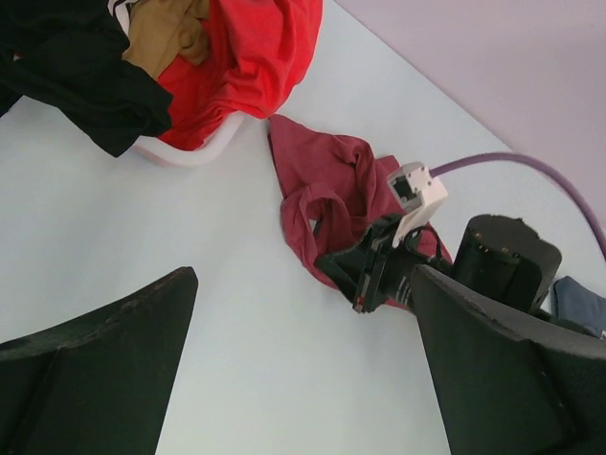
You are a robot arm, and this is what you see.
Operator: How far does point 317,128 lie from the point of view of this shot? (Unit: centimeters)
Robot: about 52.6 cm
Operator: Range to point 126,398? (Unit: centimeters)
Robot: about 9.4 cm
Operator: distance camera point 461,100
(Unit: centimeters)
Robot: about 69.6 cm
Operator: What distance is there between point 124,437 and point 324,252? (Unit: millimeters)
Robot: about 383 mm
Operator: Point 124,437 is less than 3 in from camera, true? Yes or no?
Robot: no
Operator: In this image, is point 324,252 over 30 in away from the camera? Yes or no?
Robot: no
